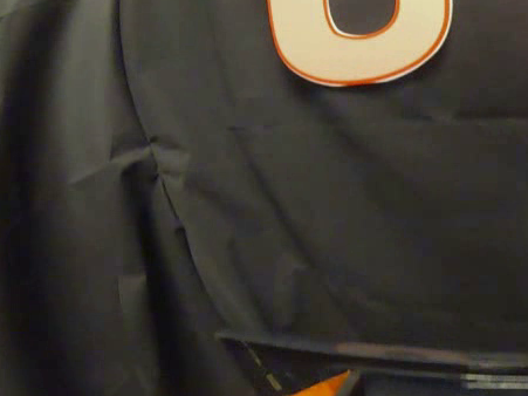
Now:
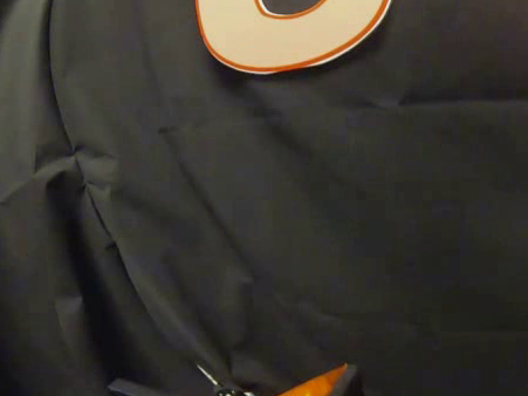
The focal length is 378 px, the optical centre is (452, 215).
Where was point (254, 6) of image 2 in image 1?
[326, 25]
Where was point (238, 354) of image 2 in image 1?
[286, 334]
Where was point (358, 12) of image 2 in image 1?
[420, 38]
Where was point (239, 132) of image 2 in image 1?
[309, 136]
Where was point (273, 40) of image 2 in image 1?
[343, 57]
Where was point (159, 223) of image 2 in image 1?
[224, 212]
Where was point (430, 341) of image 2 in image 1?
[466, 329]
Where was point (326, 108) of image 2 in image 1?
[389, 119]
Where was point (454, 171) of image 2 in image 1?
[498, 179]
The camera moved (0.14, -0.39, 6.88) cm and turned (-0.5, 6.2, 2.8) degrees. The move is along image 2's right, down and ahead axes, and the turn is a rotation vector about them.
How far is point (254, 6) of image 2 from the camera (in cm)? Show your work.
Match in image 1: (326, 25)
Lens distortion: too large to triangulate
Estimated depth ≈ 31.6 cm
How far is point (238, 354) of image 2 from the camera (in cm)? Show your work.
Match in image 1: (286, 334)
Lens distortion: too large to triangulate
Estimated depth ≈ 58.8 cm
